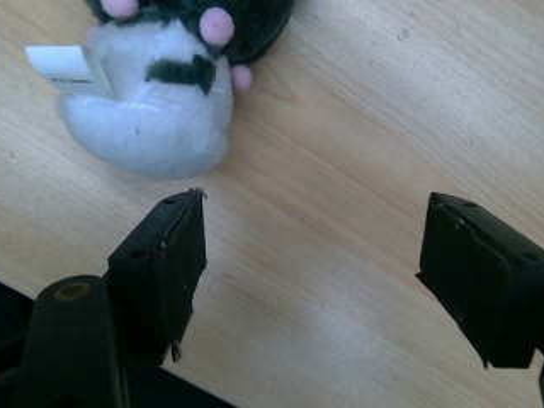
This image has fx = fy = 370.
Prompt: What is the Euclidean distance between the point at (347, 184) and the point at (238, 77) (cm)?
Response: 6.4

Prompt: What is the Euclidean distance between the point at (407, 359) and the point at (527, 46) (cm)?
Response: 14.9

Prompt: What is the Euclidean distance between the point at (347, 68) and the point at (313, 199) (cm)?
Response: 5.7

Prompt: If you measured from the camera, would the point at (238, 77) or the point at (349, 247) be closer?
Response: point at (238, 77)

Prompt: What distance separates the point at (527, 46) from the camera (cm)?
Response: 15.2

